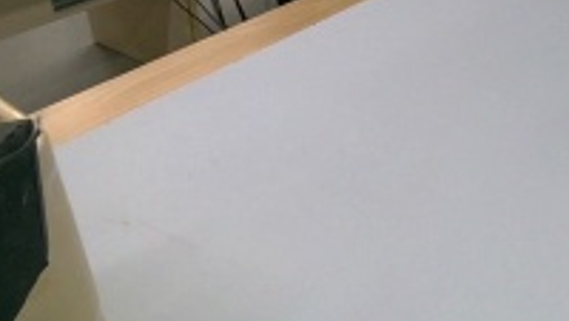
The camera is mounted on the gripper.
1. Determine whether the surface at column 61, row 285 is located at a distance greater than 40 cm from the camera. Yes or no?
no
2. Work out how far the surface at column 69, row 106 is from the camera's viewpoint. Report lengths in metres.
0.455
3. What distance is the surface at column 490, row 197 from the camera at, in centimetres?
30.6
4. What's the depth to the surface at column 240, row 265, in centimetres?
28.1
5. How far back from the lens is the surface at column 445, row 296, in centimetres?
25.7
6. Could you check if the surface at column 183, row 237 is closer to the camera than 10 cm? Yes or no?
no
